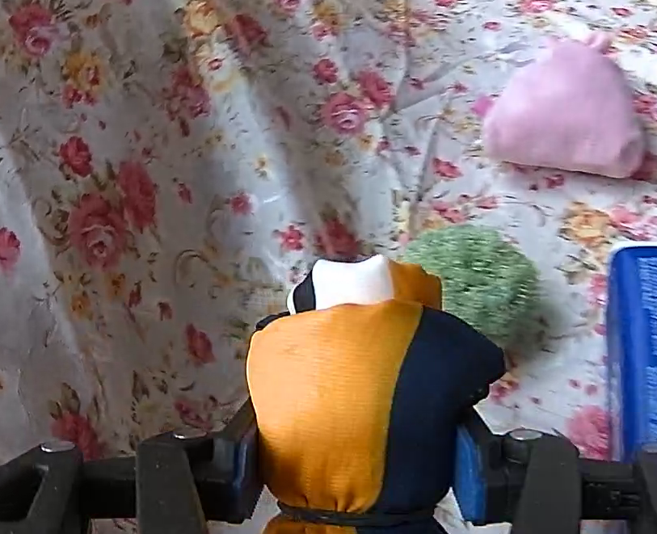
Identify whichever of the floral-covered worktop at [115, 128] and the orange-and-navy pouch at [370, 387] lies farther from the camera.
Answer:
floral-covered worktop
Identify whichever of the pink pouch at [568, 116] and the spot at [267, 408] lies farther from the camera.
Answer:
pink pouch at [568, 116]
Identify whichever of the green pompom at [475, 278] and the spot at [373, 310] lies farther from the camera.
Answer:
green pompom at [475, 278]
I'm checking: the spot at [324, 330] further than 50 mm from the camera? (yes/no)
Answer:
yes
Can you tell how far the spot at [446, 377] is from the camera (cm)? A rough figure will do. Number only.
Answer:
11
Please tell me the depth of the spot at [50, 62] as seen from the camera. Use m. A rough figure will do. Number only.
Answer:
0.22
